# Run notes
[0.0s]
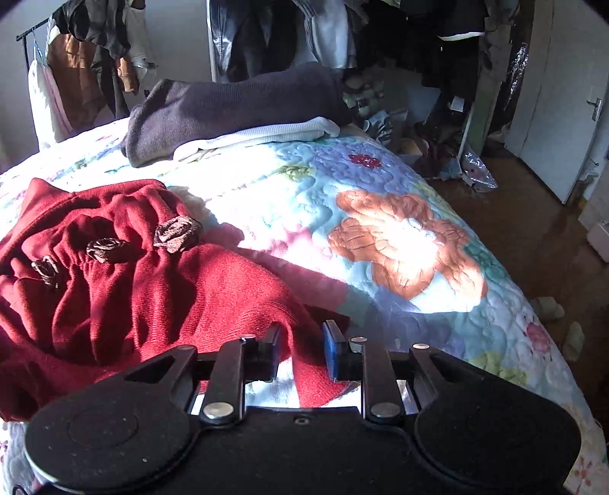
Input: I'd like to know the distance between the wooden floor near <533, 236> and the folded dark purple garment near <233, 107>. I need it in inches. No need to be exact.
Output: 70 inches
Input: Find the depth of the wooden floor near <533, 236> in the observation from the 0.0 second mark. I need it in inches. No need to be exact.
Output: 51 inches
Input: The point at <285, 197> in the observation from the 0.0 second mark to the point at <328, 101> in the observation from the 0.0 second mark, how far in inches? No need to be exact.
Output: 9 inches
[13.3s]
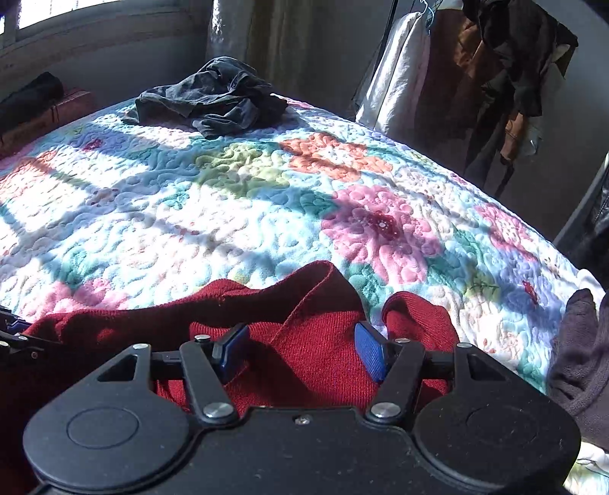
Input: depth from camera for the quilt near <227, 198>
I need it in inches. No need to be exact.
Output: 13 inches
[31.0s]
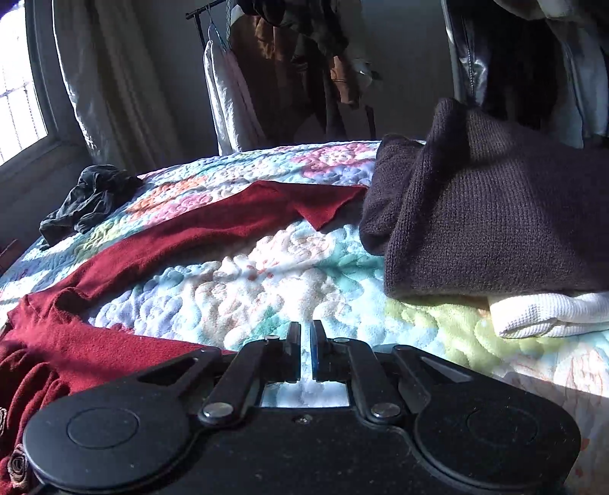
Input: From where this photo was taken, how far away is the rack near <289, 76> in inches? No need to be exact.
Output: 27 inches
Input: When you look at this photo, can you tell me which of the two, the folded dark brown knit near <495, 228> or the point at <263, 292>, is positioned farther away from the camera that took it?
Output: the point at <263, 292>
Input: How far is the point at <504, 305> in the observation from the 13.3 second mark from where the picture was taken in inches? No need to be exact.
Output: 11 inches
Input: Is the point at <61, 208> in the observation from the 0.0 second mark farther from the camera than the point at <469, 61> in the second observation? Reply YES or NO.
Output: NO
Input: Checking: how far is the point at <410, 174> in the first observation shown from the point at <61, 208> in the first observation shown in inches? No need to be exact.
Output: 19 inches
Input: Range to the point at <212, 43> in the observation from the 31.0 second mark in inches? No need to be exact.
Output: 24 inches
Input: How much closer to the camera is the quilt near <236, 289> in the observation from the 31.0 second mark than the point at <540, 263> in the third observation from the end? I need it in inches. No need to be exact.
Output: 36 inches
